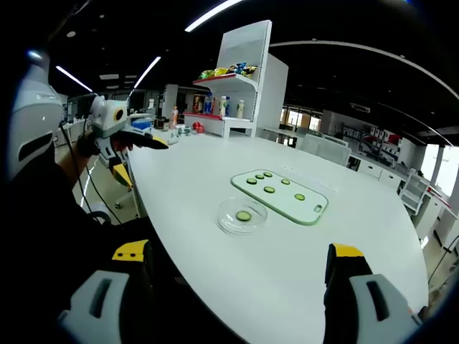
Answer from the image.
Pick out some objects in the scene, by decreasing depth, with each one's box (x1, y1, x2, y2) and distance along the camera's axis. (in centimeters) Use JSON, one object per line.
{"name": "white display shelf", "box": [184, 113, 255, 138], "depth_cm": 125.2}
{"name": "red object", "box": [192, 122, 204, 133], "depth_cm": 120.9}
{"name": "white display shelf", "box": [193, 73, 258, 92], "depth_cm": 120.3}
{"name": "white chair", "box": [300, 134, 351, 166], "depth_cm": 107.0}
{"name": "cucumber slice", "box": [236, 211, 252, 221], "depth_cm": 31.9}
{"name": "clear glass bowl", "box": [217, 198, 268, 235], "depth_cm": 30.6}

